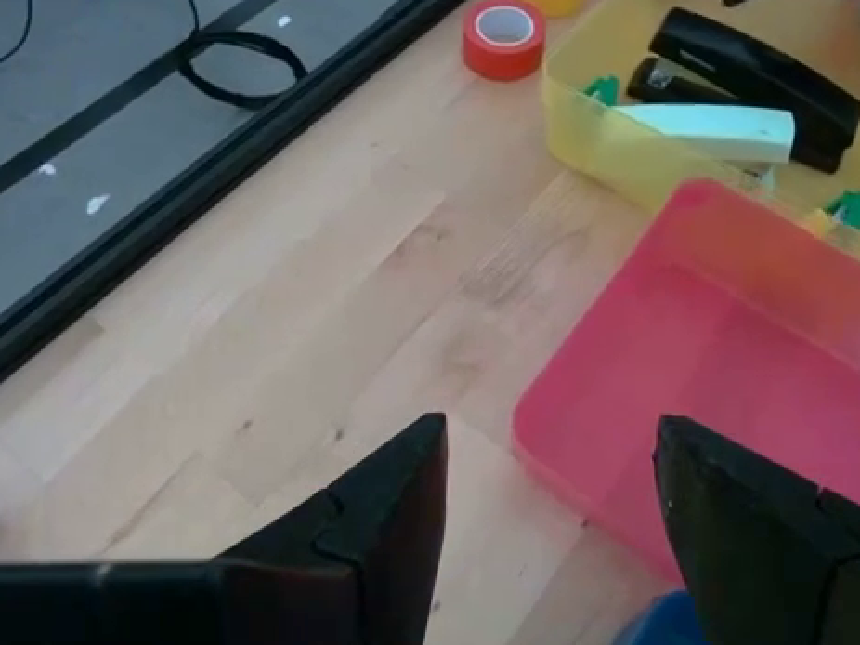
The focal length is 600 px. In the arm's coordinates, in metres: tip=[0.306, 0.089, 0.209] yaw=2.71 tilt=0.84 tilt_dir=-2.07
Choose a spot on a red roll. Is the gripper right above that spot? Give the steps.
Red roll: pixel (506, 21)
Going straight down, the gripper lands at: (481, 567)
Offset right in the image ≈ 0.013 m
Offset up in the image ≈ 0.368 m
Image right, in the arm's axes = (cos(yaw), sin(yaw)) = (cos(2.71), sin(2.71)) = (-0.908, 0.418)
Image up, in the arm's axes = (-sin(yaw), cos(yaw)) = (-0.418, -0.908)
Move = offset right × image right + offset up × image up = 0.013 × (-0.908, 0.418) + 0.368 × (-0.418, -0.908) = (-0.166, -0.329) m
Target = tip + move = (0.306, 0.089) + (-0.166, -0.329) = (0.140, -0.240) m
Length of the move = √((-0.166)² + (-0.329)²) = 0.369 m
Lined up (within 0.02 m)? 0.369 ≥ 0.02, so no
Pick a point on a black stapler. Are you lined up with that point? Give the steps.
Black stapler: pixel (760, 78)
Going straight down, the gripper lands at: (481, 567)
Offset right in the image ≈ 0.172 m
Offset up in the image ≈ 0.283 m
Image right, in the arm's axes = (cos(yaw), sin(yaw)) = (cos(2.71), sin(2.71)) = (-0.908, 0.418)
Image up, in the arm's axes = (-sin(yaw), cos(yaw)) = (-0.418, -0.908)
Move = offset right × image right + offset up × image up = 0.172 × (-0.908, 0.418) + 0.283 × (-0.418, -0.908) = (-0.274, -0.185) m
Target = tip + move = (0.306, 0.089) + (-0.274, -0.185) = (0.032, -0.096) m
Length of the move = √((-0.274)² + (-0.185)²) = 0.331 m
Lined up (within 0.02 m)? 0.331 ≥ 0.02, so no
